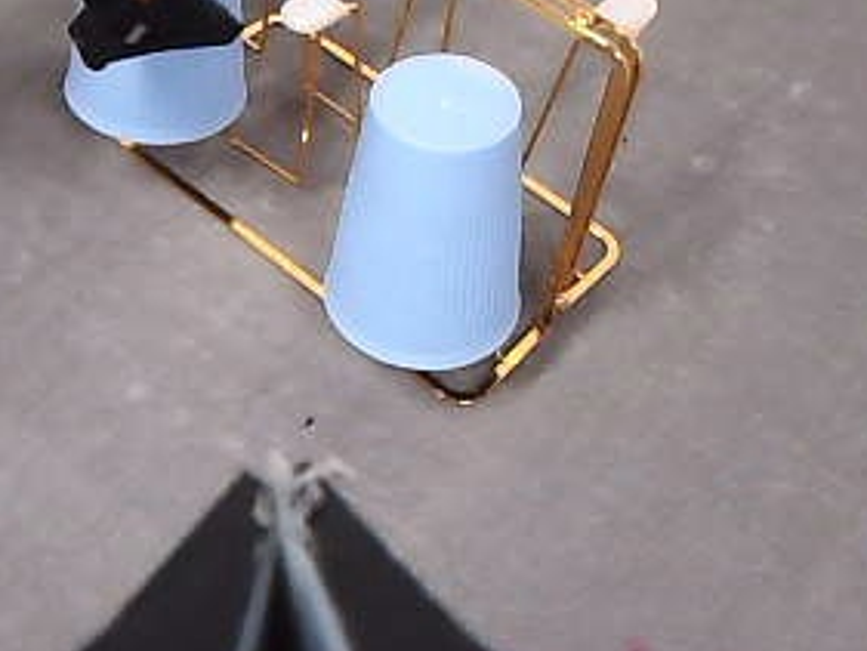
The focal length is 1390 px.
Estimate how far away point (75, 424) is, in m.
0.579
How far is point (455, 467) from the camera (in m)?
0.579
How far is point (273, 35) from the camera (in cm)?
72.8
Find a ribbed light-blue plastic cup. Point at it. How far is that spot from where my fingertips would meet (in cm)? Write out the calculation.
Where the fingertips would meet: pixel (291, 504), depth ~ 13.4 cm
Ribbed light-blue plastic cup: pixel (424, 285), depth ~ 52.8 cm
Forward = object depth - fingertip depth = 52.8 - 13.4 = 39.4 cm
Right of the fingertips ~ 5.0 cm
Down from the fingertips ~ -0.7 cm
Distance = sqrt(forward**2 + right**2 + down**2) = sqrt(39.4**2 + 5.0**2 + (-0.7)**2) = 39.7 cm
